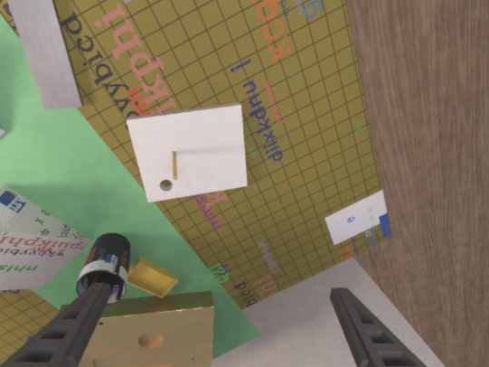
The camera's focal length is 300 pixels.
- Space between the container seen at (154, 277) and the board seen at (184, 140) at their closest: 91 millimeters
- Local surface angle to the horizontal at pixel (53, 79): 0°
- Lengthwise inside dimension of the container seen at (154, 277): 60 millimeters
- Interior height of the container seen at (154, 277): 11 millimeters
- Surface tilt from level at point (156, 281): 0°
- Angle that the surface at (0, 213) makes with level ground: 90°
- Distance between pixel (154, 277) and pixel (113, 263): 106 millimeters
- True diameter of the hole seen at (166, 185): 15 millimeters
